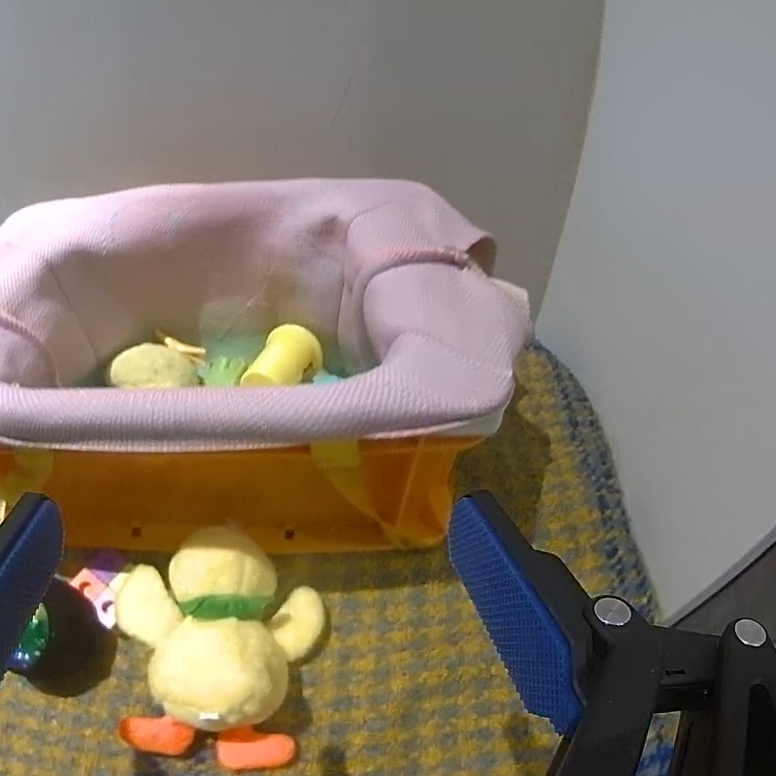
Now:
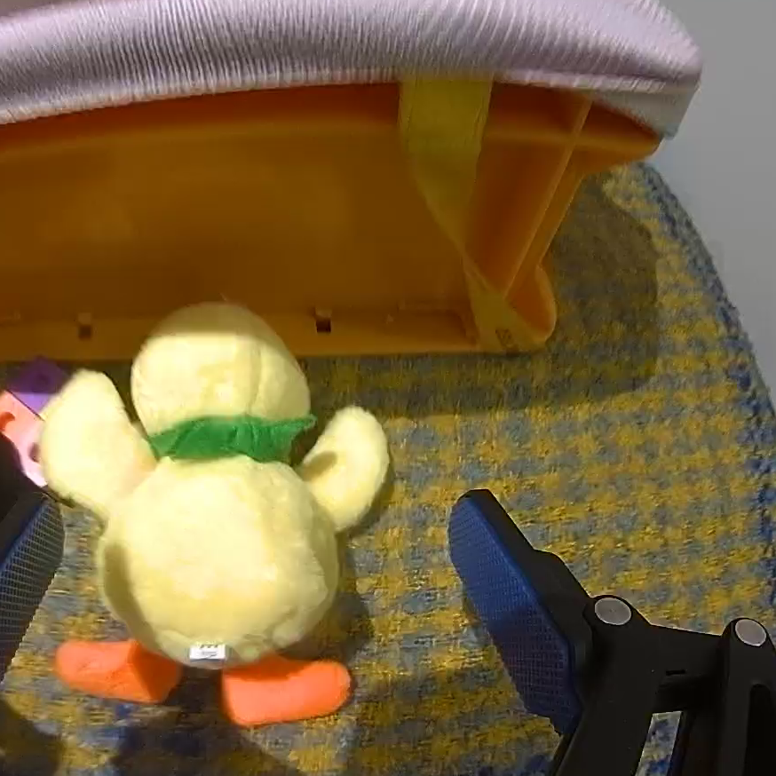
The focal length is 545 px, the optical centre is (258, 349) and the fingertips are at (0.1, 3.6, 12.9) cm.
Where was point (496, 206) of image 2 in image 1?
[383, 478]
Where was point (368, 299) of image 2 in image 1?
[319, 517]
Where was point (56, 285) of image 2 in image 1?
[118, 502]
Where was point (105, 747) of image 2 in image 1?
out of view
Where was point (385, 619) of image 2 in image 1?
[320, 713]
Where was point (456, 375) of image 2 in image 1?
[376, 564]
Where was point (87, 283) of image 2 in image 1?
[138, 501]
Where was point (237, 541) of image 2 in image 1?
[225, 661]
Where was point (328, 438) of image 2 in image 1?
[287, 606]
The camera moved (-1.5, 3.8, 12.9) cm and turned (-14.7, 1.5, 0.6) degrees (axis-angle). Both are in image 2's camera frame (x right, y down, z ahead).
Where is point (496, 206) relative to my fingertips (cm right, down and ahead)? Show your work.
Same point in image 1: (383, 478)
Lens distortion: too large to triangulate
Depth: about 15.2 cm
Right of the camera: about 7.3 cm
Down from the camera: about -4.4 cm
Offset = (right, down, depth) - fingertips = (7.3, -4.4, 15.2) - (0.1, 3.6, 12.9) = (7.2, -8.0, 2.3) cm
Between the fingers? no
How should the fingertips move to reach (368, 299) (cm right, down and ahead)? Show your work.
Same point in image 1: (319, 517)
Lens distortion: too large to triangulate
Depth: about 21.3 cm
Right of the camera = (x - centre x) * depth / focal length = (368 - 258) * 21.3 / 545 = 4.3 cm
Down from the camera = (y - centre y) * depth / focal length = (299 - 349) * 21.3 / 545 = -2.0 cm
Offset = (right, down, depth) - fingertips = (4.3, -2.0, 21.3) - (0.1, 3.6, 12.9) = (4.2, -5.6, 8.4) cm
Between the fingers? no
